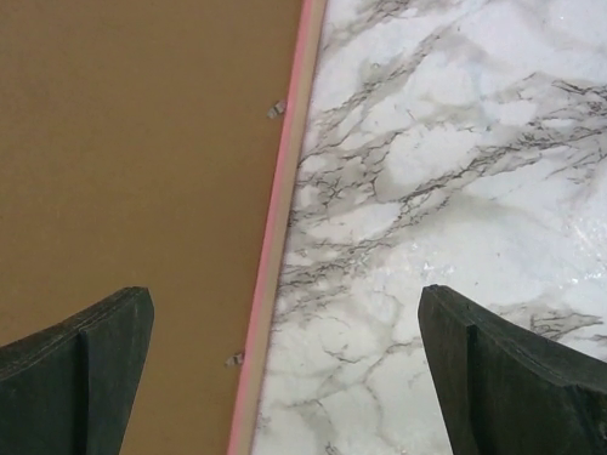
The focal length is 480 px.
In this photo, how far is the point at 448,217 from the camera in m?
0.333

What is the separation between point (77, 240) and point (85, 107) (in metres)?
0.075

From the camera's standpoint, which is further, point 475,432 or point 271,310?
point 271,310

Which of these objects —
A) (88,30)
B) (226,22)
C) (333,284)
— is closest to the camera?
(88,30)

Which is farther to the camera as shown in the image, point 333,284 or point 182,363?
point 333,284

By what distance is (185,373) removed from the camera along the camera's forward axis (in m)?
0.323

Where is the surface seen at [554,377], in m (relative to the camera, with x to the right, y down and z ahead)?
(0.040, 0.024, 0.076)

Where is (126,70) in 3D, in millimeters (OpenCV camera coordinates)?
(-106, -94, 286)

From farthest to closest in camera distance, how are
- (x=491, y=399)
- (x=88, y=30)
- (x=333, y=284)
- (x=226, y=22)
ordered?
(x=333, y=284) → (x=226, y=22) → (x=88, y=30) → (x=491, y=399)

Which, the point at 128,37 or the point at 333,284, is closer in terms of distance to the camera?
the point at 128,37

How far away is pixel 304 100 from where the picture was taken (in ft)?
1.270

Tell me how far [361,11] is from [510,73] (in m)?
0.131

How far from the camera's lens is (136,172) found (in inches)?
11.59

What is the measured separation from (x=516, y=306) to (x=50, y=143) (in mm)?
295

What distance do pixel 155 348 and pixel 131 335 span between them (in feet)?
0.623

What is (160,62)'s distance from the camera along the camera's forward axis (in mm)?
301

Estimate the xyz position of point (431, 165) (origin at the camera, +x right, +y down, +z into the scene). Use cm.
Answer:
(9.2, -4.4, 34.3)

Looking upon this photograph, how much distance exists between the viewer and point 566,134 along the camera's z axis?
306mm

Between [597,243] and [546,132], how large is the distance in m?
0.078

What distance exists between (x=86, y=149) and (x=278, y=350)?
208 mm

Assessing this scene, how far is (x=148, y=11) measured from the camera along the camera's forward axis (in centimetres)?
29.4

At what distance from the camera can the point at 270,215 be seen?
374 mm

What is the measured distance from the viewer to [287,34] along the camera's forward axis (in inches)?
14.69
